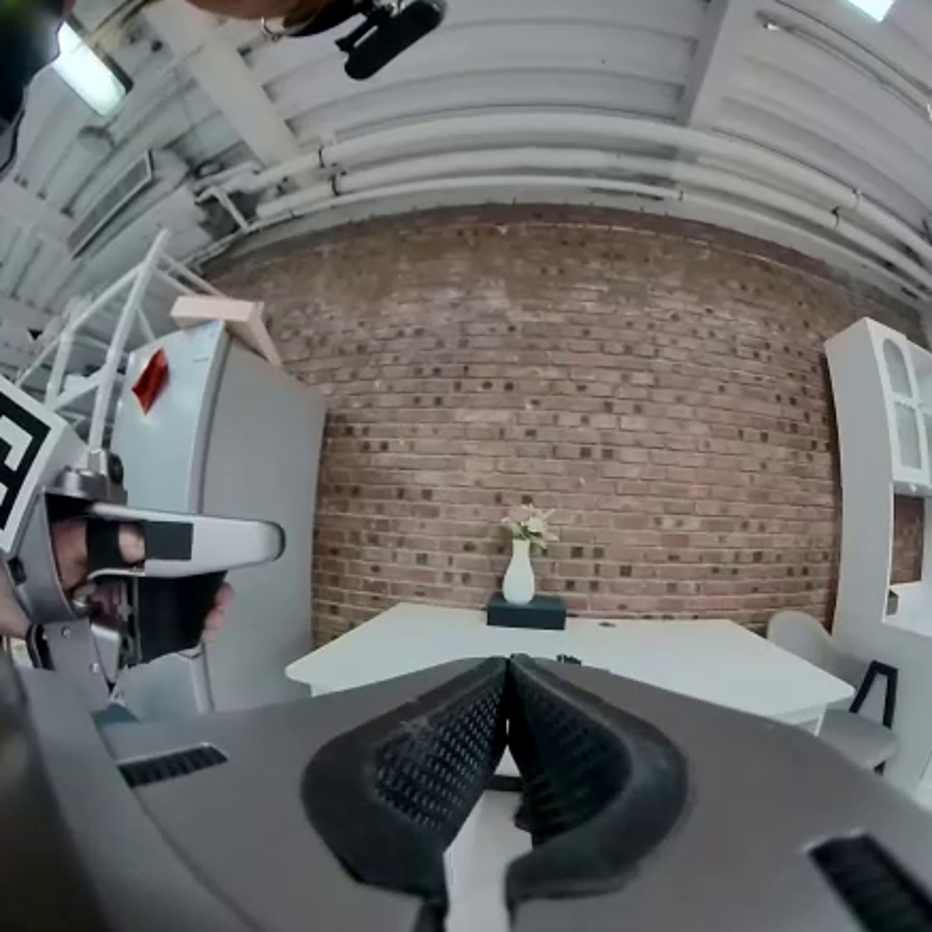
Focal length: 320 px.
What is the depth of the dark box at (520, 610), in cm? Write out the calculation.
Actual span: about 24.8 cm
Opposite edges: (486, 609), (564, 613)
Span in the image = sqrt((564 - 486)^2 + (613 - 609)^2) = 78 px
Depth = focal length * actual span / span in the image = 320 * 24.8 / 78 = 101.7 cm
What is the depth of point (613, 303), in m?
1.183
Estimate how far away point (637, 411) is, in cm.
114.8
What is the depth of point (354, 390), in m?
1.244
